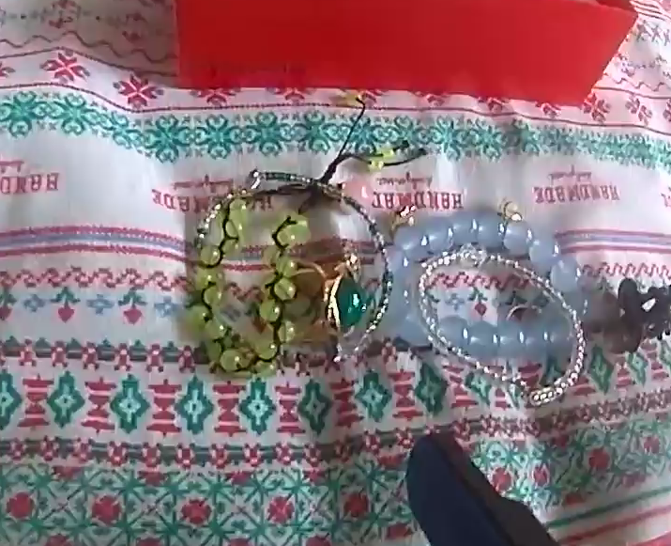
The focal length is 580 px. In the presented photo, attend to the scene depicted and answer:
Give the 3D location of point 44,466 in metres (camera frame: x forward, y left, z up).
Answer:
(0.126, 0.071, -0.050)

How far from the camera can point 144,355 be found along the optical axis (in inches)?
5.89

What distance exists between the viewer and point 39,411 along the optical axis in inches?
5.28

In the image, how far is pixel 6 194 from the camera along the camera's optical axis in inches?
6.04

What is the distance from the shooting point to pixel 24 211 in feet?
0.504

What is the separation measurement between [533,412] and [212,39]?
15.7 cm

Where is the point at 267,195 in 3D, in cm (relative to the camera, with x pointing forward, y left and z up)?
(18.1, 2.1, 2.4)

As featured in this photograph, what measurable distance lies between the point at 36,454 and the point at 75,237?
6.4 cm

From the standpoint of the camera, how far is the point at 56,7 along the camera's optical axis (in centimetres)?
18.4

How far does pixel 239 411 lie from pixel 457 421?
0.062 metres

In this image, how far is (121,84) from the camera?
190 mm

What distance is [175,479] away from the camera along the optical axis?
134mm

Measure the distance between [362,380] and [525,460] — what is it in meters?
0.057

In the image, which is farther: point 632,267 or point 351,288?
point 632,267

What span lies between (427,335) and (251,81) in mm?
107

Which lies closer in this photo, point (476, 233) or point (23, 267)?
point (23, 267)

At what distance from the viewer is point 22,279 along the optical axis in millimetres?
147

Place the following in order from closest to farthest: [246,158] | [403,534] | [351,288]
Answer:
[403,534] → [351,288] → [246,158]

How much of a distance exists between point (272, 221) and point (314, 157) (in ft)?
0.094

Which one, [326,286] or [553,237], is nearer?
[326,286]

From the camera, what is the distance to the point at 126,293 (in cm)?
15.4

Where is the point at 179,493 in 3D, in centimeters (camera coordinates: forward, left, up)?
(13.2, 3.6, -5.5)

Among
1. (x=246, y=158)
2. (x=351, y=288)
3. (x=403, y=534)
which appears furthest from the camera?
(x=246, y=158)
